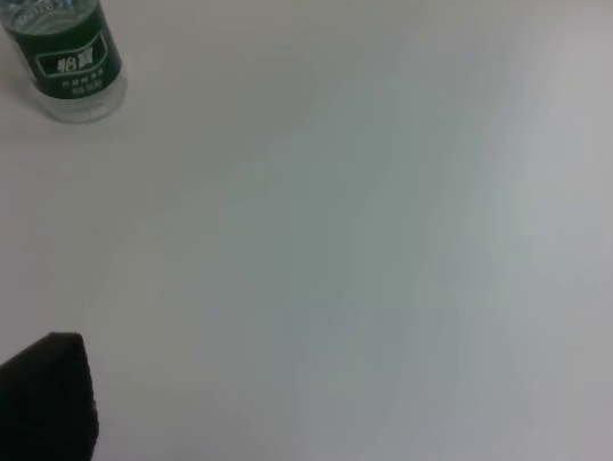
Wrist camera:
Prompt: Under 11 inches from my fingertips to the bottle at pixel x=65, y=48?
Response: no

